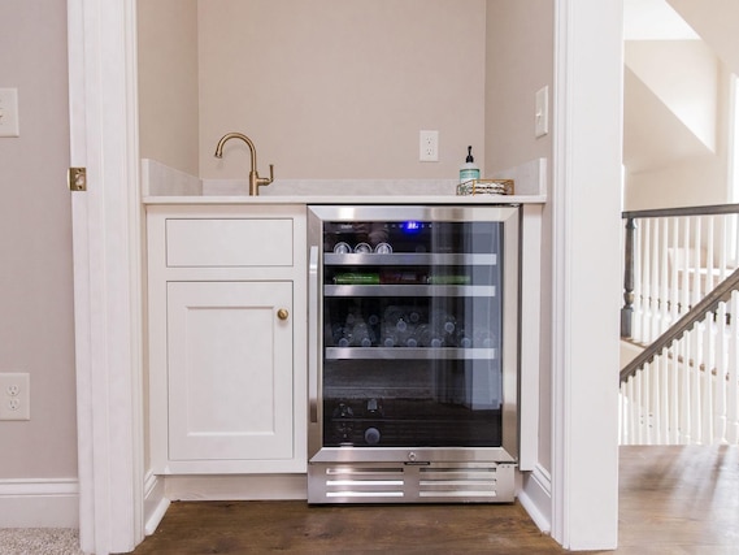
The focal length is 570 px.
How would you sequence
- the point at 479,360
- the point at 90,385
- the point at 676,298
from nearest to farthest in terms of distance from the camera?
the point at 90,385, the point at 479,360, the point at 676,298

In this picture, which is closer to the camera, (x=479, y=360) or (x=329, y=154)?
(x=479, y=360)

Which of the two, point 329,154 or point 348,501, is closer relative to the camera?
point 348,501

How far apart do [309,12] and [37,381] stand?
1.67 meters

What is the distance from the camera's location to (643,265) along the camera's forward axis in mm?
4267

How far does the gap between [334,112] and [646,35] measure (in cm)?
481

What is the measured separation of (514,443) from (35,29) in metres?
1.79

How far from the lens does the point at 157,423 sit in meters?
1.65

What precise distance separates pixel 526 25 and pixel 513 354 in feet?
3.33

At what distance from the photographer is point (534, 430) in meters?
1.70

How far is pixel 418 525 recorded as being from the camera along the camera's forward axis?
1.60m

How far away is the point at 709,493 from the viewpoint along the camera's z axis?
187 centimetres

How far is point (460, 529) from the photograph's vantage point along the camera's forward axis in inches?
62.3

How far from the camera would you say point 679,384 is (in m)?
3.66

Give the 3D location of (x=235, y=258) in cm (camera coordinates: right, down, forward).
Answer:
(-39, -6, 167)

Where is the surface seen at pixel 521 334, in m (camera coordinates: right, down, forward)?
(0.45, 0.17, 1.69)

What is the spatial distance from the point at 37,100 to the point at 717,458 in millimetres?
2592

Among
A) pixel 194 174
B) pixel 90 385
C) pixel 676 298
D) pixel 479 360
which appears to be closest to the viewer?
pixel 90 385

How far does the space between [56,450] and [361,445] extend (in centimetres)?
87

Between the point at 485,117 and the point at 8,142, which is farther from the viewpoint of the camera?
the point at 485,117

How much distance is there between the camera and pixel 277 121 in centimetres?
227

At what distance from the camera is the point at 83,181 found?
1435mm

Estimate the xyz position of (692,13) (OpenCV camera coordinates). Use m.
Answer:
(2.32, -1.89, 4.15)
